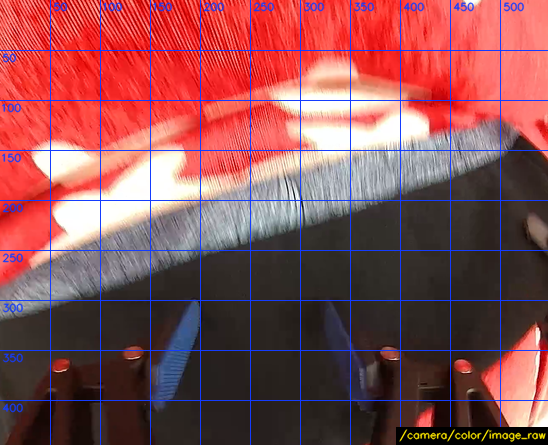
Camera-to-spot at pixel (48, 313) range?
16.6 cm
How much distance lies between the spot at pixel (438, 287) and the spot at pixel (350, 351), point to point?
11.8 cm
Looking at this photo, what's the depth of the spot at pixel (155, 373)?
6.7 cm
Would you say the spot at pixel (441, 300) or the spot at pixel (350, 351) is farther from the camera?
The spot at pixel (441, 300)
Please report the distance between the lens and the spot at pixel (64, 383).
4.8 cm
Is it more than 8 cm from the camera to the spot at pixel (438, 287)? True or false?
True
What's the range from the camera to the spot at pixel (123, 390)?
5.5 cm
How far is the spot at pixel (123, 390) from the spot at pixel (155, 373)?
1.4 cm
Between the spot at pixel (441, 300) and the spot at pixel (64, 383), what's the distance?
21.4 cm
